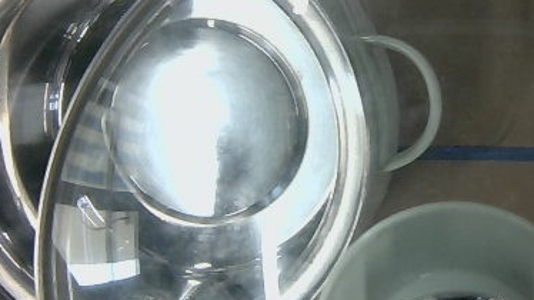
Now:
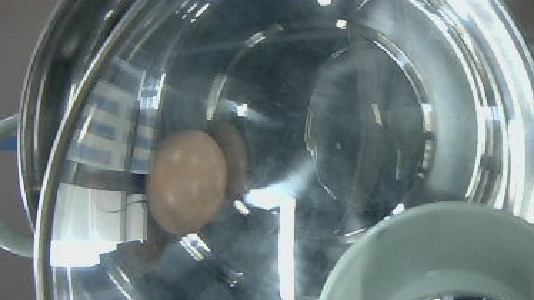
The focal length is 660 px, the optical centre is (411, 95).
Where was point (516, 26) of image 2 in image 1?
[324, 23]
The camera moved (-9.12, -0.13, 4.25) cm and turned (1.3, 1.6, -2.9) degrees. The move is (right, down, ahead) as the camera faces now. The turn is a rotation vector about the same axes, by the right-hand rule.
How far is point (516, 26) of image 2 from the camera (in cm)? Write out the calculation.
In image 1: (324, 23)
Lens distortion: small
Without the rotation = (324, 23) rotated by (-1.3, -1.6, 2.9) degrees = (309, 33)
Shift in x = 309 - 516 = -207 px
Pixels from centre = 309 - 411 = -102 px
Depth = (focal length * move right - pixels from centre * move ahead) / shift = (660 * (-9.12) - (-102) * 4.25) / (-207) = (-6019.2 - (-433.5)) / (-207) = -5585.7 / (-207) = 27.0 cm
